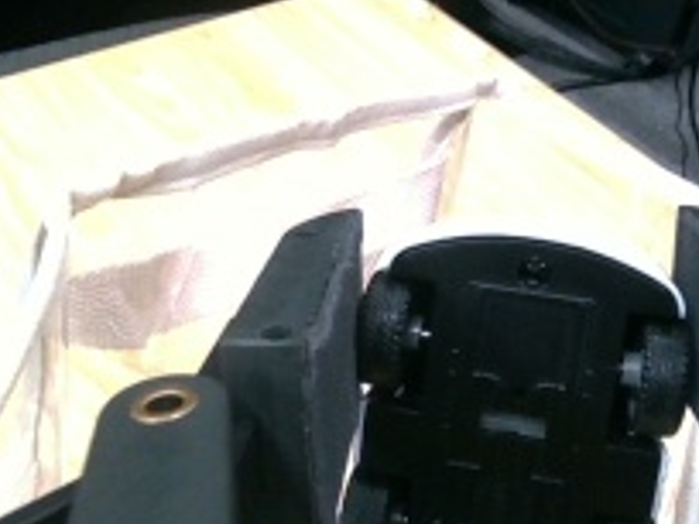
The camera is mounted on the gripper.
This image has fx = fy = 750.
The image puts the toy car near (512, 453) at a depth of 93 millimetres.
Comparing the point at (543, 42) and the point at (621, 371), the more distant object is the point at (543, 42).
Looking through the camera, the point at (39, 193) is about 459 millimetres away.
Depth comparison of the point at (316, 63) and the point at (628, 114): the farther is the point at (628, 114).
